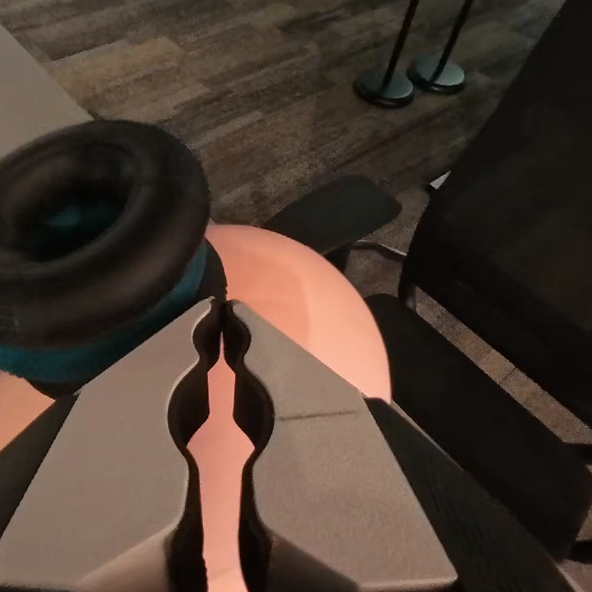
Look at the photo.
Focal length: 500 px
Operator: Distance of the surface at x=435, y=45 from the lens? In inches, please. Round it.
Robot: 101 in.
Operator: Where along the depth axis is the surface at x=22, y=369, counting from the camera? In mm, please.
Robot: 121 mm.
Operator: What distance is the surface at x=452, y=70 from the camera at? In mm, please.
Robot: 2369 mm.
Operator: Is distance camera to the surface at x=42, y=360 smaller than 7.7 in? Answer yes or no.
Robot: Yes.
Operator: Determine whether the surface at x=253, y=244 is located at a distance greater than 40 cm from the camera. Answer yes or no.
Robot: No.
